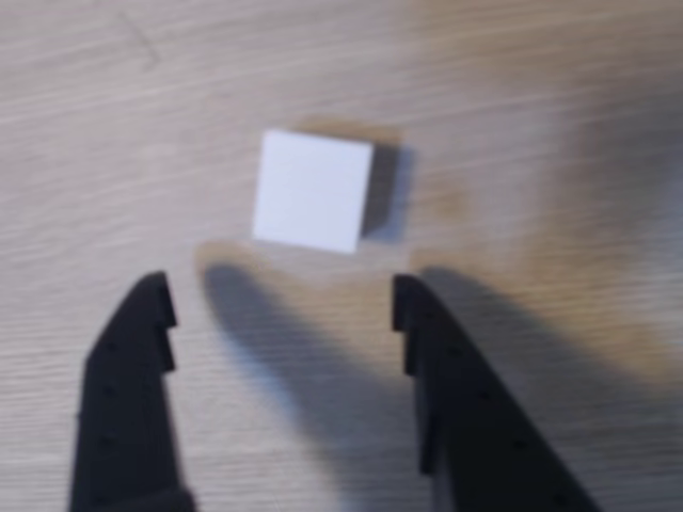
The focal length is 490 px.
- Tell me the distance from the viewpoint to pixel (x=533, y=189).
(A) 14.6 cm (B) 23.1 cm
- (A) 14.6 cm
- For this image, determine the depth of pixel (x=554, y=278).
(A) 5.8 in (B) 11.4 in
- (A) 5.8 in
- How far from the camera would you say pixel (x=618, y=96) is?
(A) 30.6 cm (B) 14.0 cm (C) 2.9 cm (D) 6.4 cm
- (B) 14.0 cm
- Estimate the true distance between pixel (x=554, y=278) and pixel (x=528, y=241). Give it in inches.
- 0.6 in.
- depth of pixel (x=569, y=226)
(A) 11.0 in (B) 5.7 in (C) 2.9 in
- (B) 5.7 in
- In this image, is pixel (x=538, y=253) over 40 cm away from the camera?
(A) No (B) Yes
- (A) No
